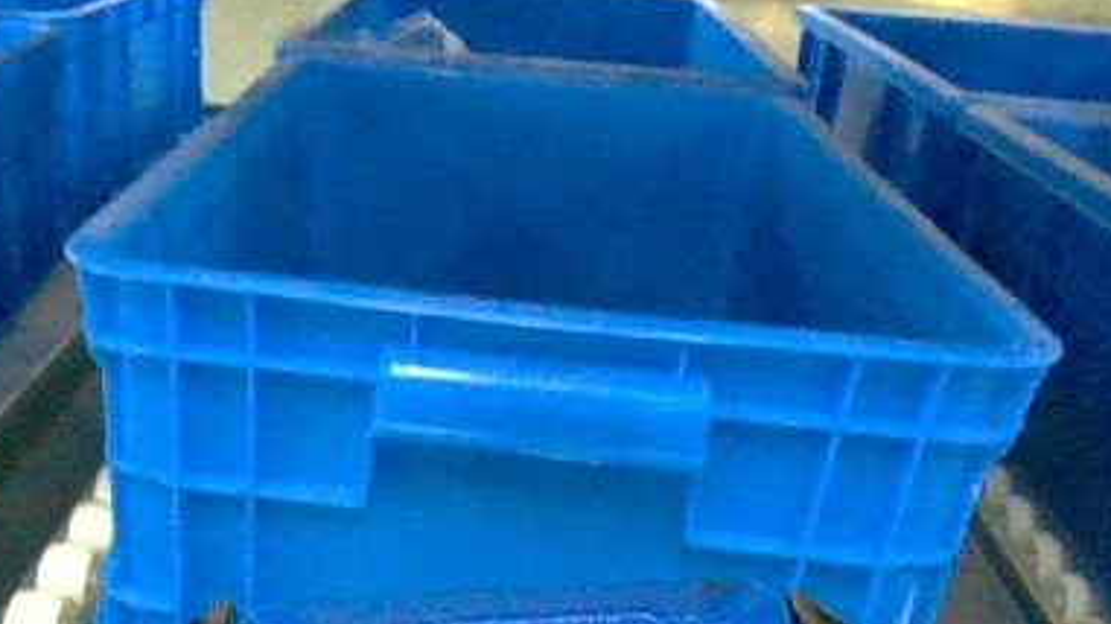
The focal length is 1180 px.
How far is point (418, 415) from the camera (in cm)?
35.8
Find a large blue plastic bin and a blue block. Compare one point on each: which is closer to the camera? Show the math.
Large blue plastic bin: at (514, 325), depth: about 35.2 cm
Blue block: at (508, 18), depth: about 117.3 cm
Depths: 35.2 < 117.3
Closer to the camera: large blue plastic bin
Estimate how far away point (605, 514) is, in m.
0.384
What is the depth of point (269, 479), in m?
0.392
